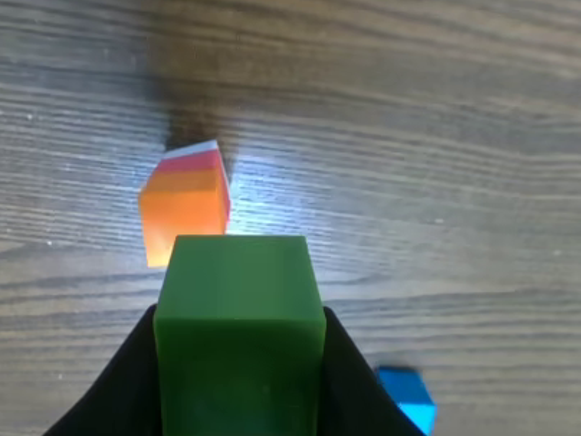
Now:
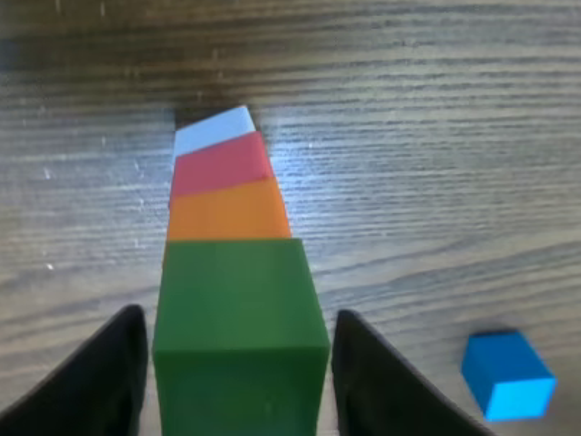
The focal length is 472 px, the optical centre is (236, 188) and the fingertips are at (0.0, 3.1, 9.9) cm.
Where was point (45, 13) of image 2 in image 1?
[96, 56]
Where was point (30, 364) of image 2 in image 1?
[10, 330]
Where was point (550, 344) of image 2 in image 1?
[443, 389]
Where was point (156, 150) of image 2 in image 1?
[148, 163]
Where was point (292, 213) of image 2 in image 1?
[242, 230]
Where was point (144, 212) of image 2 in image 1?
[130, 209]
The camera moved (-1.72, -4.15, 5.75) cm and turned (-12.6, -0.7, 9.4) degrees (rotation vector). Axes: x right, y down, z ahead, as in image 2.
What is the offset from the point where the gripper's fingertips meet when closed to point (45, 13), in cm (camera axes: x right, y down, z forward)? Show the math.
Same point in image 1: (96, 56)
Lens distortion: small
With the camera's turn undone = (96, 56) rotated by (12.6, 0.7, -9.4) degrees = (60, -37)
Shift in y = -37 - 13 = -50 px
Pixels from centre = -37 - 188 = -225 px
Depth = (focal length · move down - pixels from centre · move ahead) / shift = (472 · (-4.15) - (-225) · 5.75) / (-50) = (-1958.8 - (-1293.75)) / (-50) = -665.05 / (-50) = 13.3 cm
Right of the camera = (x - centre x) · depth / focal length = (45 - 236) · 13.3 / 472 = -5.4 cm
Down from the camera = (y - centre y) · depth / focal length = (13 - 188) · 13.3 / 472 = -4.9 cm
Offset = (right, down, depth) - fingertips = (-5.4, -4.9, 13.3) - (0.0, 3.1, 9.9) = (-5.4, -8.0, 3.4) cm
If I closed now, would that point be between the fingertips? no
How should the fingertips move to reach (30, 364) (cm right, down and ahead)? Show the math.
Same point in image 1: (10, 330)
Lens distortion: small
With the camera's turn undone = (10, 330) rotated by (12.6, 0.7, -9.4) degrees = (44, 254)
Shift in y = 254 - 364 = -110 px
Pixels from centre = 254 - 188 = 66 px
Depth = (focal length · move down - pixels from centre · move ahead) / shift = (472 · (-4.15) - 66 · 5.75) / (-110) = (-1958.8 - 379.5) / (-110) = -2338.3 / (-110) = 21.3 cm
Right of the camera = (x - centre x) · depth / focal length = (30 - 236) · 21.3 / 472 = -9.3 cm
Down from the camera = (y - centre y) · depth / focal length = (364 - 188) · 21.3 / 472 = 7.9 cm
Offset = (right, down, depth) - fingertips = (-9.3, 7.9, 21.3) - (0.0, 3.1, 9.9) = (-9.3, 4.8, 11.4) cm
If I closed now, would that point be between the fingertips? no
